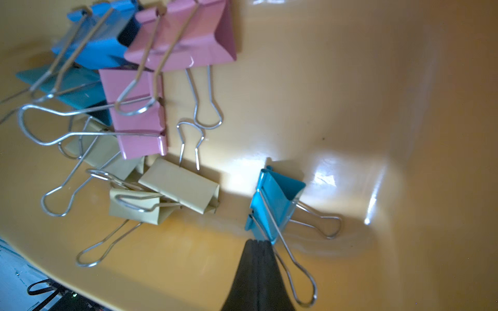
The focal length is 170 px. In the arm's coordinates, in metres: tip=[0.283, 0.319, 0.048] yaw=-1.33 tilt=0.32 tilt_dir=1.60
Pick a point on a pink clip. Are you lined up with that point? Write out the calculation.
Pink clip: pixel (137, 146)
Going straight down, the gripper lands at: (261, 226)
Offset right in the picture ≈ -0.087 m
Offset up in the picture ≈ 0.042 m
Picture right, in the arm's axes = (cos(yaw), sin(yaw)) = (cos(-1.33), sin(-1.33)) = (0.238, -0.971)
Picture up, in the arm's axes = (-sin(yaw), cos(yaw)) = (0.971, 0.238)
Move = offset right · picture right + offset up · picture up = -0.087 · (0.238, -0.971) + 0.042 · (0.971, 0.238) = (0.020, 0.094) m
New position = tip + move = (0.283, 0.319) + (0.020, 0.094) = (0.303, 0.413) m
Length of the move = √(0.020² + 0.094²) = 0.096 m
Lined up (within 0.02 m)? 0.096 ≥ 0.02, so no
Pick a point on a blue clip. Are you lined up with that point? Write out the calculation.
Blue clip: pixel (281, 189)
Going straight down, the gripper lands at: (261, 226)
Offset right in the picture ≈ 0.010 m
Offset up in the picture ≈ 0.027 m
Picture right, in the arm's axes = (cos(yaw), sin(yaw)) = (cos(-1.33), sin(-1.33)) = (0.238, -0.971)
Picture up, in the arm's axes = (-sin(yaw), cos(yaw)) = (0.971, 0.238)
Move = offset right · picture right + offset up · picture up = 0.010 · (0.238, -0.971) + 0.027 · (0.971, 0.238) = (0.029, -0.003) m
New position = tip + move = (0.283, 0.319) + (0.029, -0.003) = (0.312, 0.316) m
Length of the move = √(0.029² + (-0.003)²) = 0.029 m
Lined up (within 0.02 m)? 0.029 ≥ 0.02, so no
